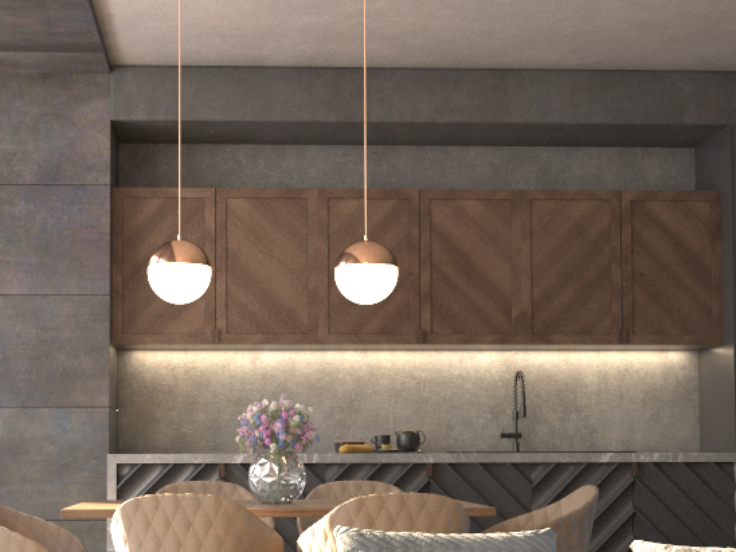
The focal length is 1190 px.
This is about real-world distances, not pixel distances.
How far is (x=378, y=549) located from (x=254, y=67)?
14.2 ft

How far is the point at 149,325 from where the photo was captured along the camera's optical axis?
644 centimetres

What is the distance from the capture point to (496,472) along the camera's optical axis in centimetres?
632

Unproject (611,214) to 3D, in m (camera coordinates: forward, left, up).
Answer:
(6.83, -1.35, 0.33)

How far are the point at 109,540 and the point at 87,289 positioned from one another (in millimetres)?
1345

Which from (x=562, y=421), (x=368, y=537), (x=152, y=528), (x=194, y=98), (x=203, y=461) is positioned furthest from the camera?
(x=562, y=421)

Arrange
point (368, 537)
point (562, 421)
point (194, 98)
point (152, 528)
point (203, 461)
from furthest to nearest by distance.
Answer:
1. point (562, 421)
2. point (194, 98)
3. point (203, 461)
4. point (152, 528)
5. point (368, 537)

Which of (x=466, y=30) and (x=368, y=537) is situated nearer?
(x=368, y=537)

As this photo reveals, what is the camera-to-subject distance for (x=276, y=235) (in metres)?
6.59

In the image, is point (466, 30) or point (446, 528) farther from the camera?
point (466, 30)

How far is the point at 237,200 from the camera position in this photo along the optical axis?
21.6 ft

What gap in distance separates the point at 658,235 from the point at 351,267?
117 inches

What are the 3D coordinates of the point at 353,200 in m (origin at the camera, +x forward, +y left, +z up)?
(6.67, 0.08, 0.41)

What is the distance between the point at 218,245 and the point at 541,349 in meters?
1.99

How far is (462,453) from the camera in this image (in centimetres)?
628

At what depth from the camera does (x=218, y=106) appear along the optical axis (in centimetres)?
652

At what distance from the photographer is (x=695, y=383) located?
7.11 m

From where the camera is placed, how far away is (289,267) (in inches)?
259

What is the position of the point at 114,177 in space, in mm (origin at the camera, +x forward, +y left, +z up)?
(6656, 1421, 550)

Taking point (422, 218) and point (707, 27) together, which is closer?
point (707, 27)

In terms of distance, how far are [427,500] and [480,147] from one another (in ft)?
12.8

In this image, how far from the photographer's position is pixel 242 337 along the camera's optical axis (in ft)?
21.3

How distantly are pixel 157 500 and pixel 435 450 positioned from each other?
11.7 ft
